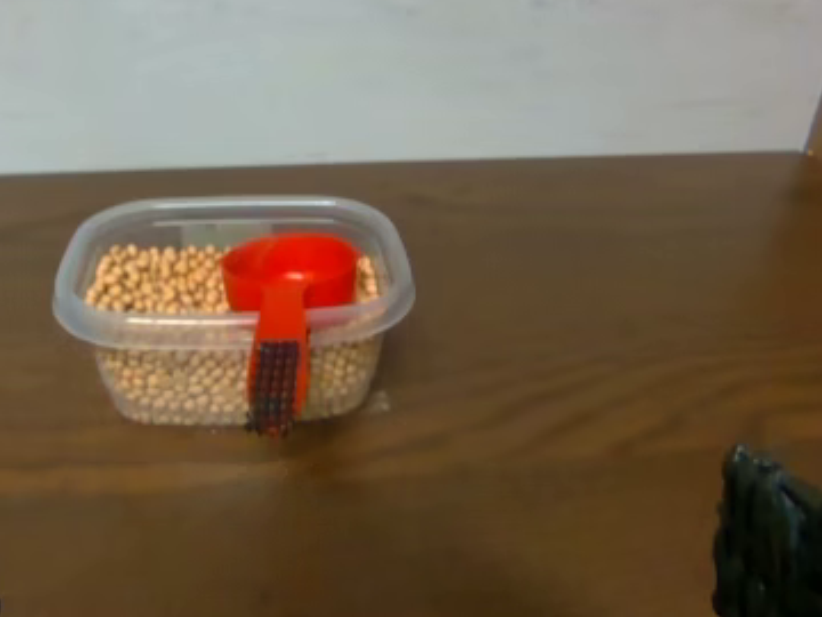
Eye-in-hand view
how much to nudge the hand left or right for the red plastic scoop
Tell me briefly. From here, 0.023 m left.
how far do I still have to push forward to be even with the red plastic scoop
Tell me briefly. 0.270 m along the approach axis.
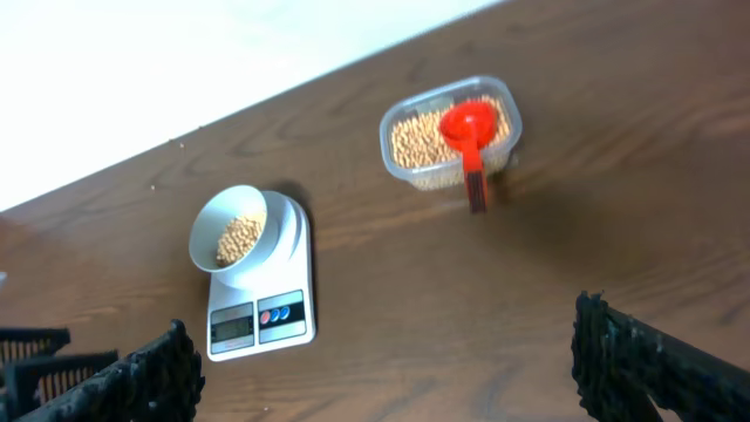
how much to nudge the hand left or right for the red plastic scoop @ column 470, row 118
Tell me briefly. From here, 0.113 m right.
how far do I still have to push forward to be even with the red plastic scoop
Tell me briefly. 0.375 m along the approach axis.
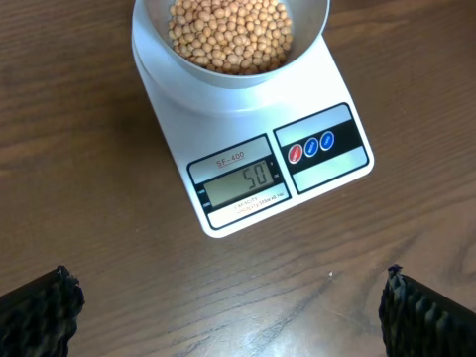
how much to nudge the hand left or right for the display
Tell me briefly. From here, 0.015 m right.
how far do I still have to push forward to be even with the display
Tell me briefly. 0.155 m along the approach axis.
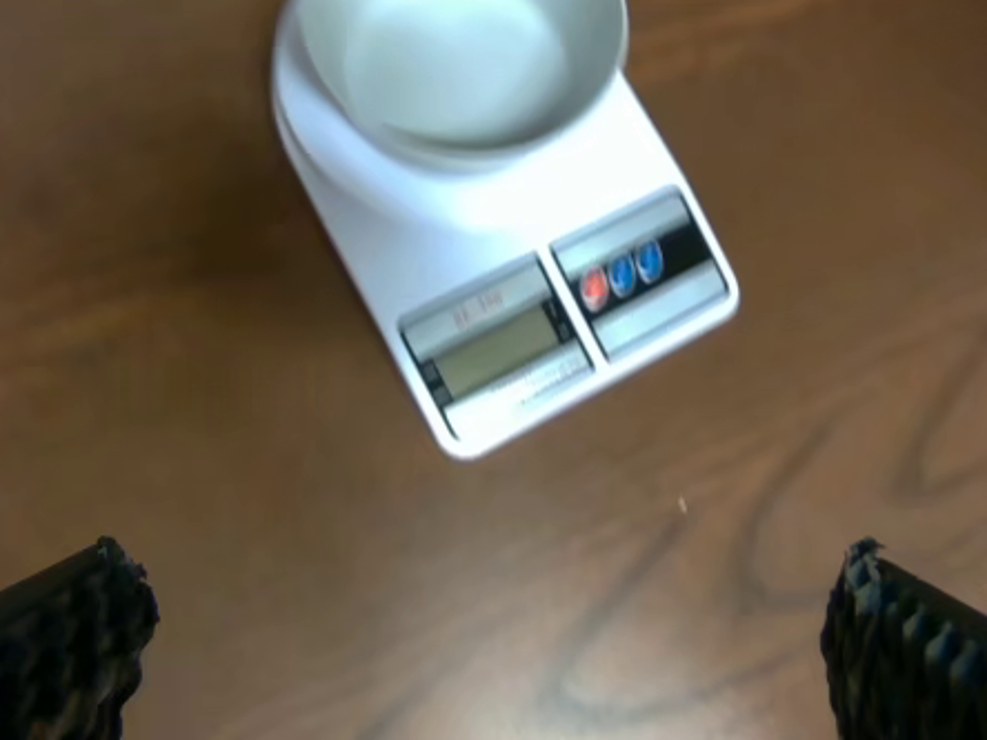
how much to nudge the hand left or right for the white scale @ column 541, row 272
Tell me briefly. From here, 0.020 m right.
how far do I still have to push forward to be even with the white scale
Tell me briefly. 0.219 m along the approach axis.
